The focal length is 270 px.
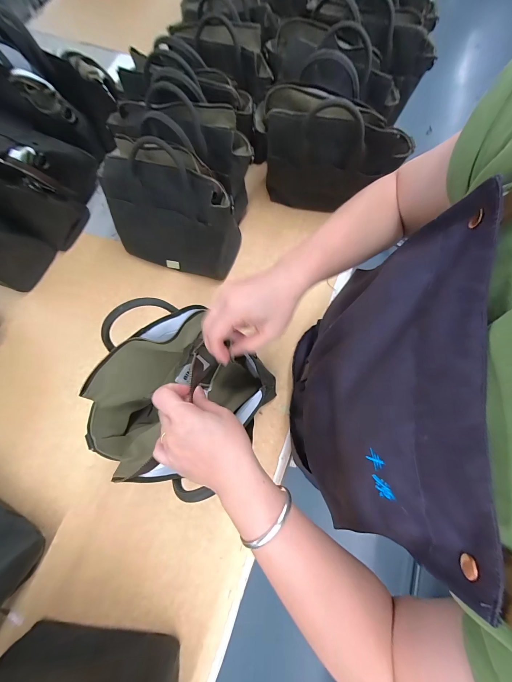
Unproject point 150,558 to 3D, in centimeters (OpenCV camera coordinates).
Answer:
(-17.9, 36.9, 45.9)

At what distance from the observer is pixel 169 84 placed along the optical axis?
44.2 centimetres

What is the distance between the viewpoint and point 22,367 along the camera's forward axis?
1.833ft

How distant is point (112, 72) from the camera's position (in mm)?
858

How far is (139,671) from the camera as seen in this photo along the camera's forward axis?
357mm

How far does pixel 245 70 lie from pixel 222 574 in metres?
0.993

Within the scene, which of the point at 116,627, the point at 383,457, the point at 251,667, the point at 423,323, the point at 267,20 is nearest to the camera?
the point at 423,323

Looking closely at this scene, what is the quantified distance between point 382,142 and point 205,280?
40.8 cm

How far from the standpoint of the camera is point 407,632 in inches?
7.97

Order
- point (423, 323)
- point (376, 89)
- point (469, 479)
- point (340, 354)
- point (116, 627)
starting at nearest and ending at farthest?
1. point (469, 479)
2. point (423, 323)
3. point (340, 354)
4. point (116, 627)
5. point (376, 89)

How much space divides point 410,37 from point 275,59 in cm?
26.6

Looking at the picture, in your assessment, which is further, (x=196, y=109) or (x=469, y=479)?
(x=196, y=109)

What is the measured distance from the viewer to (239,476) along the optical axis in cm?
24.2

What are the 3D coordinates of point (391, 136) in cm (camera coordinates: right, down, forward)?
(22.7, -34.3, 45.3)

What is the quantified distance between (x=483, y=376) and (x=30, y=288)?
2.564 ft

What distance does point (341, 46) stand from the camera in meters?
0.536

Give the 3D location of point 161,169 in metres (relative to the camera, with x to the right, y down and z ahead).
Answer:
(-0.167, -0.304, 0.477)

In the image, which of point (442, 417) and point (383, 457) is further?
point (383, 457)

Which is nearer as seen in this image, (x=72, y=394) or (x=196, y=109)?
(x=196, y=109)

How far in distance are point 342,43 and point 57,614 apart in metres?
1.142

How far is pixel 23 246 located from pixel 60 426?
0.372 metres

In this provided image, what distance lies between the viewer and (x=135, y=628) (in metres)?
0.424

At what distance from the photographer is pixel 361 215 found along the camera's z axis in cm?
29.6
